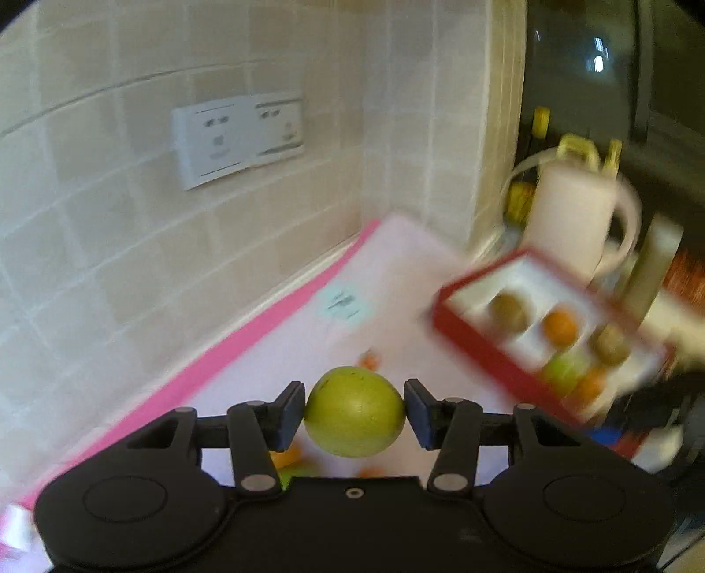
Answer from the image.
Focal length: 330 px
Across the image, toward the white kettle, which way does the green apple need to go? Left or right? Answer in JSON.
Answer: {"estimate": "right"}
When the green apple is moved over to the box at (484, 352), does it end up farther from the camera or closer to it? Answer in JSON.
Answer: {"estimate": "farther"}
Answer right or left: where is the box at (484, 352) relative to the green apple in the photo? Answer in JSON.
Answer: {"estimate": "right"}
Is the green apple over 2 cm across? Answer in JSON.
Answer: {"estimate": true}
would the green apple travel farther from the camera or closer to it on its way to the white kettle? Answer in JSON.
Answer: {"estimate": "farther"}
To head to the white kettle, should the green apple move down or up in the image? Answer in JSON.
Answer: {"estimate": "up"}
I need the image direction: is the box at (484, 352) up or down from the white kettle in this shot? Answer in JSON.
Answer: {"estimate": "down"}
